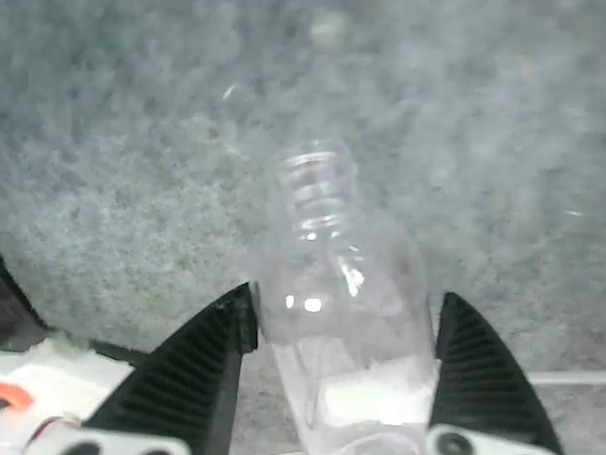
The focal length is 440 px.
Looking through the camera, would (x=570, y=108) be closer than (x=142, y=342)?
Yes

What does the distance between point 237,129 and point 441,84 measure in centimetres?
5.5

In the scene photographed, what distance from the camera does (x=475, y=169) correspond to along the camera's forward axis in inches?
4.66

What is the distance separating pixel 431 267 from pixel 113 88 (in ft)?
0.350

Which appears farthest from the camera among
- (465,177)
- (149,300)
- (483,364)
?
(149,300)

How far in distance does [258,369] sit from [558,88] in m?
0.144

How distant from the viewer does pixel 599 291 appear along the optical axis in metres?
0.132

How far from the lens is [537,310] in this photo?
0.140 metres

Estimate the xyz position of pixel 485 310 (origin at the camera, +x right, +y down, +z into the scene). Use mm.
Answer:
(60, 27, 144)

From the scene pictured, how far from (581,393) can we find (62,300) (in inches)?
7.84

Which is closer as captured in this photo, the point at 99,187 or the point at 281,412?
the point at 99,187

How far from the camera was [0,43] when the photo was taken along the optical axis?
0.402ft

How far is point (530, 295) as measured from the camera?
13.8cm

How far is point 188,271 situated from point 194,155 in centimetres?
4.6

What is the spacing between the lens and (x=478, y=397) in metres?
0.088

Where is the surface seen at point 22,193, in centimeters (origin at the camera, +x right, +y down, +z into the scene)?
(-9.4, -1.2, 15.1)

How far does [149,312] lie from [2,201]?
6.3cm

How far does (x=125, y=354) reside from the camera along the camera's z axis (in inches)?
7.58

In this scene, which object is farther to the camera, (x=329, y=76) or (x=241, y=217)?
(x=241, y=217)

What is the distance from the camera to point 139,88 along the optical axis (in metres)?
0.123

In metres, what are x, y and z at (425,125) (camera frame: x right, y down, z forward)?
(0.032, -0.026, 0.114)

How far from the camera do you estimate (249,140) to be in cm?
12.5

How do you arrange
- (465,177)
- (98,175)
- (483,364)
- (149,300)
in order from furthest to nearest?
1. (149,300)
2. (98,175)
3. (465,177)
4. (483,364)
